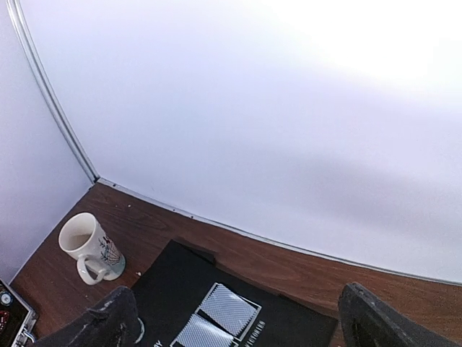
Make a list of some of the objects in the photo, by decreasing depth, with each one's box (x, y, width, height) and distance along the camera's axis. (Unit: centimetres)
- white mug: [58, 213, 68, 72], 42.8 cm
- black box: [132, 241, 206, 106], 40.2 cm

